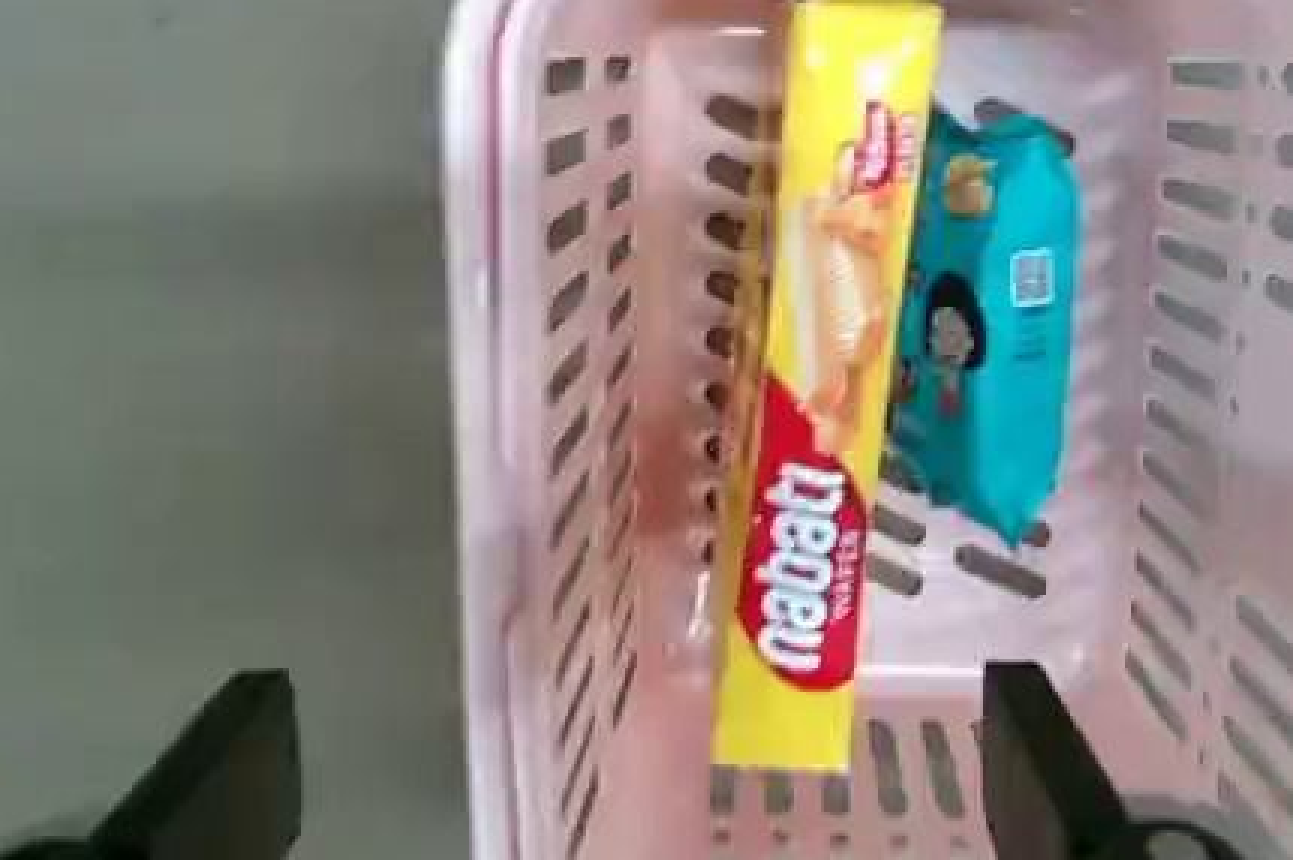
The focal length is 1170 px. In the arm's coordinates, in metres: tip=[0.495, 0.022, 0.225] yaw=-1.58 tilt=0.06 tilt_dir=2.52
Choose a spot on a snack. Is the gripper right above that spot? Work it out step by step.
Snack: at (807, 446)
Where the gripper would land: (712, 324)
Gap right in the picture ≈ 0.026 m
Gap up in the picture ≈ -0.010 m
Picture right, in the arm's axes = (cos(yaw), sin(yaw)) = (cos(-1.58), sin(-1.58)) = (-0.009, -1.000)
Picture up, in the arm's axes = (-sin(yaw), cos(yaw)) = (1.000, -0.009)
Move = gap right × picture right + gap up × picture up = 0.026 × (-0.009, -1.000) + (-0.010) × (1.000, -0.009) = (-0.010, -0.026) m
Goal = tip + move = (0.495, 0.022) + (-0.010, -0.026) = (0.485, -0.004) m
Length of the move = √((-0.010)² + (-0.026)²) = 0.028 m
Lined up (within 0.02 m)? 0.028 ≥ 0.02, so no
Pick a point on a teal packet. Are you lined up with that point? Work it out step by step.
Teal packet: at (981, 392)
Where the gripper would land: (712, 324)
Gap right in the picture ≈ 0.076 m
Gap up in the picture ≈ -0.009 m
Picture right, in the arm's axes = (cos(yaw), sin(yaw)) = (cos(-1.58), sin(-1.58)) = (-0.009, -1.000)
Picture up, in the arm's axes = (-sin(yaw), cos(yaw)) = (1.000, -0.009)
Move = gap right × picture right + gap up × picture up = 0.076 × (-0.009, -1.000) + (-0.009) × (1.000, -0.009) = (-0.010, -0.076) m
Goal = tip + move = (0.495, 0.022) + (-0.010, -0.076) = (0.485, -0.054) m
Length of the move = √((-0.010)² + (-0.076)²) = 0.077 m
Lined up (within 0.02 m)? 0.077 ≥ 0.02, so no
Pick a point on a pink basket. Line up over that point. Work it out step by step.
Pink basket: at (1282, 25)
Where the gripper would land: (712, 324)
Gap right in the picture ≈ 0.134 m
Gap up in the picture ≈ 0.088 m
Picture right, in the arm's axes = (cos(yaw), sin(yaw)) = (cos(-1.58), sin(-1.58)) = (-0.009, -1.000)
Picture up, in the arm's axes = (-sin(yaw), cos(yaw)) = (1.000, -0.009)
Move = gap right × picture right + gap up × picture up = 0.134 × (-0.009, -1.000) + 0.088 × (1.000, -0.009) = (0.087, -0.135) m
Goal = tip + move = (0.495, 0.022) + (0.087, -0.135) = (0.582, -0.113) m
Length of the move = √(0.087² + (-0.135)²) = 0.161 m
Lined up already (within 0.02 m)? 0.161 ≥ 0.02, so no
